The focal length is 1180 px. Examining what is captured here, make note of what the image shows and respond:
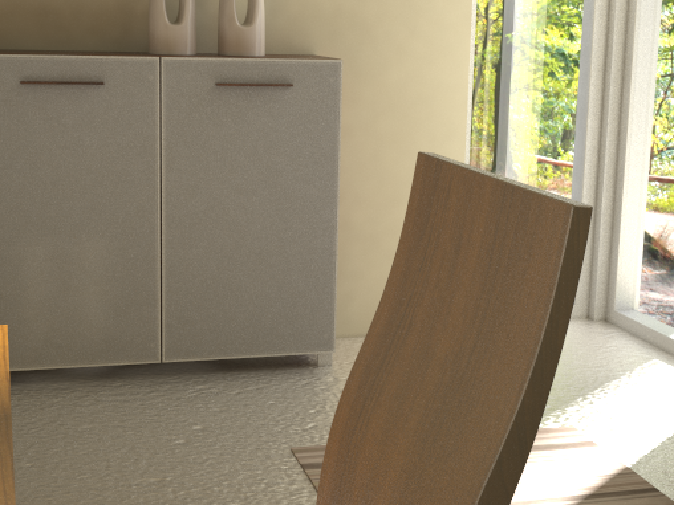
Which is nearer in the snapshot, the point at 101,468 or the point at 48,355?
the point at 101,468

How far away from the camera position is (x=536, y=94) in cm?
444

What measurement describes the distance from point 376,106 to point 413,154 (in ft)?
0.73

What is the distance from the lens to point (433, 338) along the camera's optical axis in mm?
1109

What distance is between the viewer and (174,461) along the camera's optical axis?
121 inches

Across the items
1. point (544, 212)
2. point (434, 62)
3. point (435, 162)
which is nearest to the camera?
point (544, 212)

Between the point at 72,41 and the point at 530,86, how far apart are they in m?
1.70

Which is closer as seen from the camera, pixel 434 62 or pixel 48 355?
pixel 48 355

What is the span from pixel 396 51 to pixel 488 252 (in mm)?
3171

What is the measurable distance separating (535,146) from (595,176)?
0.92 feet

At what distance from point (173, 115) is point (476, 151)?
130 centimetres

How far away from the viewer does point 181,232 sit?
370 centimetres

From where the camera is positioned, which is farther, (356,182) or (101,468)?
(356,182)

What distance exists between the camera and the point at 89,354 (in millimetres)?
3695

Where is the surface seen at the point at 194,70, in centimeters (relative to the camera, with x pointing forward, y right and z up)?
(361, -44, 56)

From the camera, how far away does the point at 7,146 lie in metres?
3.50

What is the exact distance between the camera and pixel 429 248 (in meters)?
1.17

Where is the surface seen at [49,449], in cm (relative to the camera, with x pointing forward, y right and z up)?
(314, -76, -53)

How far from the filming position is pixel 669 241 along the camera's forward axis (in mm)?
4205

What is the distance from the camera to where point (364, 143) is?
164 inches

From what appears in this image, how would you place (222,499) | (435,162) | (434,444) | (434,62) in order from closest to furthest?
(434,444), (435,162), (222,499), (434,62)

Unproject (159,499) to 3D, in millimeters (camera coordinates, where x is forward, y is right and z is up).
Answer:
(2841, -426, -594)

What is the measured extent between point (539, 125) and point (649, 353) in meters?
0.95
